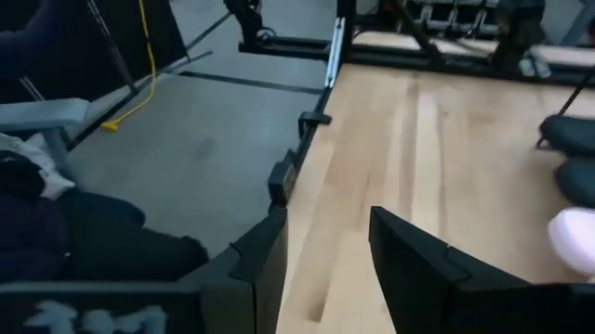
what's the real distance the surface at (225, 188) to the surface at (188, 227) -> 0.27m
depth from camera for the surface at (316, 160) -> 0.53m
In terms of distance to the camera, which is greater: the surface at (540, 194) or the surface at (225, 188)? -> the surface at (225, 188)
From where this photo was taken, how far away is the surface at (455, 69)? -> 0.68m
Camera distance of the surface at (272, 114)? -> 1.99m
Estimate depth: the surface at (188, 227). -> 1.42m
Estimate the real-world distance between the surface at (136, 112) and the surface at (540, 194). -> 2.24m
